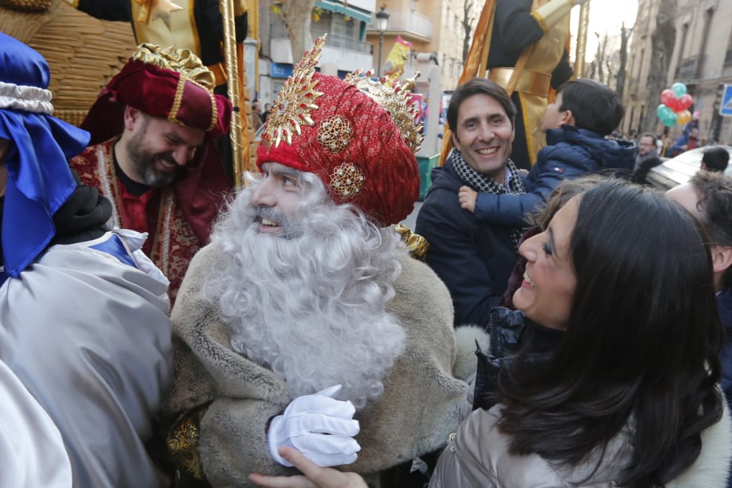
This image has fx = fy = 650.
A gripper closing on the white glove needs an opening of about 0.11 metres.
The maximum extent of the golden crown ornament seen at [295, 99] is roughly 0.20 metres.
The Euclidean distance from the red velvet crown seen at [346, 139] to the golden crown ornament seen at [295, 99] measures 0.12 metres.
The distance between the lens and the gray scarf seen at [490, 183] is 1.56 metres.
